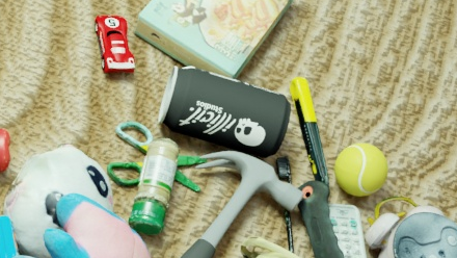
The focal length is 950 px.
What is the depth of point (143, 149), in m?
1.13
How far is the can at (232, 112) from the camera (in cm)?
114.6
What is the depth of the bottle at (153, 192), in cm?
109.2
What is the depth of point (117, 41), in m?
1.17
